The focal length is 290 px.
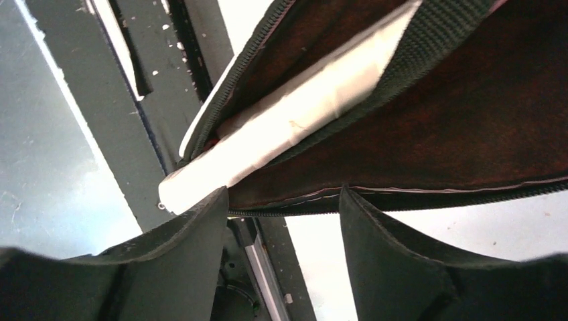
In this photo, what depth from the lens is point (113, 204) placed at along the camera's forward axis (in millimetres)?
305

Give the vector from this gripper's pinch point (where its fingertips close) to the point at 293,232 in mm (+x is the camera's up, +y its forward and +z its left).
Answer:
(-55, 139, -8)

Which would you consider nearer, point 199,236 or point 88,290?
point 88,290

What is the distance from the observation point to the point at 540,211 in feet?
0.790

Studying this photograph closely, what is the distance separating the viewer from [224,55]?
9.27 inches

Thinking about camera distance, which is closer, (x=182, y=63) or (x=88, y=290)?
(x=88, y=290)

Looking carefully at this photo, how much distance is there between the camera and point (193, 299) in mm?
88

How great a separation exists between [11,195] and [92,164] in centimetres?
12.5

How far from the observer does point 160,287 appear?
65mm

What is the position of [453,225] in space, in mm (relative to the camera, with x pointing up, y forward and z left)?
(-59, 258, -150)

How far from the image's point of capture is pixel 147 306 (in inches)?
2.39

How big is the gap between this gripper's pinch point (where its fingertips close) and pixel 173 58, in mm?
164

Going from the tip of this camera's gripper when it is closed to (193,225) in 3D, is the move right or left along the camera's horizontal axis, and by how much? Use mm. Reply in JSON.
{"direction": "left", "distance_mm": 28}

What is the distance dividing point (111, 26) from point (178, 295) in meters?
0.246

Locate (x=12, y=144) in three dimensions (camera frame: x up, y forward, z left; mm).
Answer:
(17, 295, 283)

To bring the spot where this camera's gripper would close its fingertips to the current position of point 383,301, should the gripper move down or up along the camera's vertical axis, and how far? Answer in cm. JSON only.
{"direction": "down", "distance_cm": 2.2}

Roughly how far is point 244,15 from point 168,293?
0.208m

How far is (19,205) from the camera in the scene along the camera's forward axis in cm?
32.8

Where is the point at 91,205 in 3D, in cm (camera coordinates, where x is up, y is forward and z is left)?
(-4.9, 31.1, 21.2)

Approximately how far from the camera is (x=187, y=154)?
0.172 m

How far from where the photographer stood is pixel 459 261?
6.0 centimetres

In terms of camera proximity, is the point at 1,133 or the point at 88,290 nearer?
the point at 88,290

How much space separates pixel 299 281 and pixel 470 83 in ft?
0.809

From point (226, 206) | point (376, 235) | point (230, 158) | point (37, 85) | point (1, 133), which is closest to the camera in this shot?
point (376, 235)

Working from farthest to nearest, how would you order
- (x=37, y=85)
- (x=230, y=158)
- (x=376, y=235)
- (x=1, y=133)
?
(x=1, y=133) > (x=37, y=85) > (x=230, y=158) > (x=376, y=235)

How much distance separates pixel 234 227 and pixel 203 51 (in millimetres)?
168

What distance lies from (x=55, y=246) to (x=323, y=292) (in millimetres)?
323
